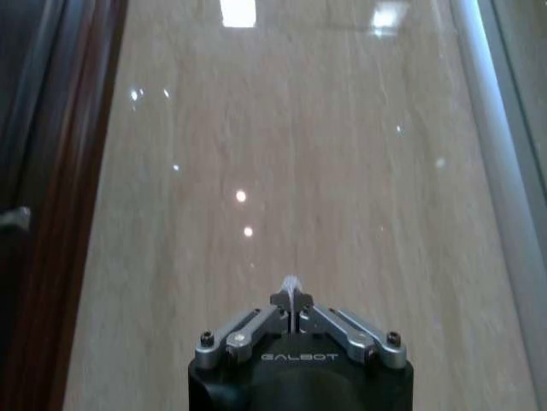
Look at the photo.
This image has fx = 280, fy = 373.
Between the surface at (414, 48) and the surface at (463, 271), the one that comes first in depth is the surface at (463, 271).
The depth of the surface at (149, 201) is 13.6 inches.
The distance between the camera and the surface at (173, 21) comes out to 16.2 inches.
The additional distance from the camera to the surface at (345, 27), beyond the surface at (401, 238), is 3.1 inches.
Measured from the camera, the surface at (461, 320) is 12.8 inches away.
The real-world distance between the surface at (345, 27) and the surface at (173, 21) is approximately 10.4 inches.
